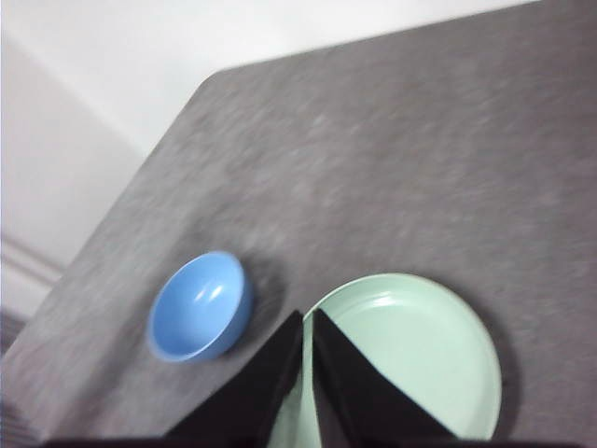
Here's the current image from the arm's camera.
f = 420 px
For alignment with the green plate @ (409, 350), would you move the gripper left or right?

right

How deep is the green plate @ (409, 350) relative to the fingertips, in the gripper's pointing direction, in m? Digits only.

0.218

